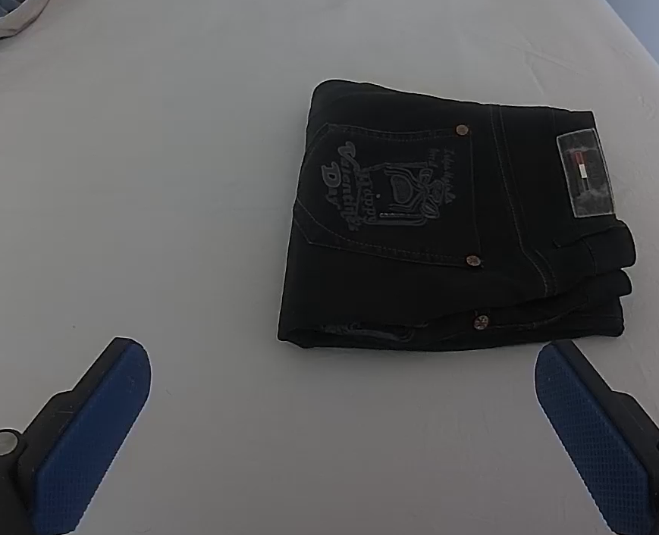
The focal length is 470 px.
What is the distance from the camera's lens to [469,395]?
291 mm

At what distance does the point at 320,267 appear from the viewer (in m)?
0.321

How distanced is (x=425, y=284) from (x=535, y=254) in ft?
0.288

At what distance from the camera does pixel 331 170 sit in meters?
0.364

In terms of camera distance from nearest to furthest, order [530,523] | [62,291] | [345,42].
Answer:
[530,523] < [62,291] < [345,42]

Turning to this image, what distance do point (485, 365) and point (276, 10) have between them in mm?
542

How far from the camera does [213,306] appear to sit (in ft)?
1.094

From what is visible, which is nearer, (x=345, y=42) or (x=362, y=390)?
(x=362, y=390)

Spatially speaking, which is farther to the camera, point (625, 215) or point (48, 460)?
point (625, 215)

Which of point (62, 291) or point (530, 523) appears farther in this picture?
point (62, 291)

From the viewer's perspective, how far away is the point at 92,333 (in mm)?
320

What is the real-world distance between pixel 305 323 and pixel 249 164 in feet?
0.585

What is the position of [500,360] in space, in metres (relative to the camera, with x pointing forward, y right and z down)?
(0.303, 0.115, 0.065)

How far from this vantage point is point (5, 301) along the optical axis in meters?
0.332

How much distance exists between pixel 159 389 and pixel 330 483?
12.7 cm

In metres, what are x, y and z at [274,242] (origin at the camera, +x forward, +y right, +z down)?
(0.365, -0.043, -0.019)

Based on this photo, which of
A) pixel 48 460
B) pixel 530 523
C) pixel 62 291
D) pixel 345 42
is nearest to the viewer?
pixel 48 460

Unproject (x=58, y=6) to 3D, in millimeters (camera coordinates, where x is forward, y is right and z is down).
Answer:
(664, -507, -460)

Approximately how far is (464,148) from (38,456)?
0.376 metres

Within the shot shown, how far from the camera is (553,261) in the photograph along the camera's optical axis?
1.024 feet

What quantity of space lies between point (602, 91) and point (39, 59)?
0.773m

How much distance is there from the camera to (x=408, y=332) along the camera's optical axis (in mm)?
302

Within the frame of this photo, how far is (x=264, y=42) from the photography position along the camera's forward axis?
537 millimetres
